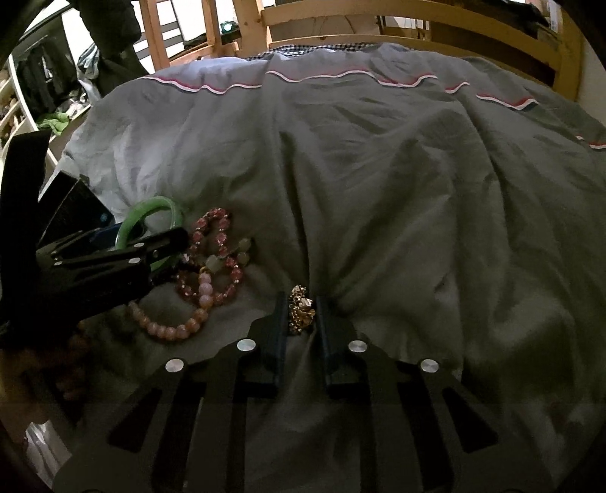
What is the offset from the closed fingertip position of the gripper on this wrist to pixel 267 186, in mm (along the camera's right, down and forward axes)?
(-24, -74, 16)

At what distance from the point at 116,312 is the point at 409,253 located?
0.621 feet

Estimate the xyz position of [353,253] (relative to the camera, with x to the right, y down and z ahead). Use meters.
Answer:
(0.024, 0.004, 0.108)

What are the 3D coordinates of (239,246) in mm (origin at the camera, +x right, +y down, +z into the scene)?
(-39, 1, 141)

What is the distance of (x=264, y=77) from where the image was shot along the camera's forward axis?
0.810 ft

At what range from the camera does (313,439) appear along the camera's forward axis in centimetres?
6.4

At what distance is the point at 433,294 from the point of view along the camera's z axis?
0.082 m

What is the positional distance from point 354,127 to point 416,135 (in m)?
0.056

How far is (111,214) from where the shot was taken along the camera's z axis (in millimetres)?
199

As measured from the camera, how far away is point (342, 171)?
12.8cm

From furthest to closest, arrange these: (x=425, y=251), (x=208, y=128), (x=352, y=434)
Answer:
(x=208, y=128)
(x=425, y=251)
(x=352, y=434)

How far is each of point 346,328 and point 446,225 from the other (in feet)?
0.205

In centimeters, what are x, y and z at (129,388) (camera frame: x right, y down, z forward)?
(-10.6, 8.8, 9.3)

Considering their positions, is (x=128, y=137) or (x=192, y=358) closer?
(x=192, y=358)

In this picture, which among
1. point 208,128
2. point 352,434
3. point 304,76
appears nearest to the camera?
point 352,434

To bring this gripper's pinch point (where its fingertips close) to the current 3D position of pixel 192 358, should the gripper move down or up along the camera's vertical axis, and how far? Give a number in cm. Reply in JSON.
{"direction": "down", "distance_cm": 2.4}

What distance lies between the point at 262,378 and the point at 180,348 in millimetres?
73

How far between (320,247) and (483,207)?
87 mm

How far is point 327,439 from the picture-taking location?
6.3 centimetres

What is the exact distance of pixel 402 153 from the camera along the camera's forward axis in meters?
0.115

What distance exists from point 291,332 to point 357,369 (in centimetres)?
4.4

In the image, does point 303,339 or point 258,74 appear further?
point 258,74

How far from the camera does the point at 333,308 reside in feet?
0.344

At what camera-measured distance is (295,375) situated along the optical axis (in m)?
0.088

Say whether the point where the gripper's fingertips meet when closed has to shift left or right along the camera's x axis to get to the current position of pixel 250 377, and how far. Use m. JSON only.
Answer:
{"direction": "left", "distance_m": 0.018}

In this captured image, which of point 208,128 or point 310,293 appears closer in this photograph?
point 310,293

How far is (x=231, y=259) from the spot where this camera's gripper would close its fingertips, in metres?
0.053
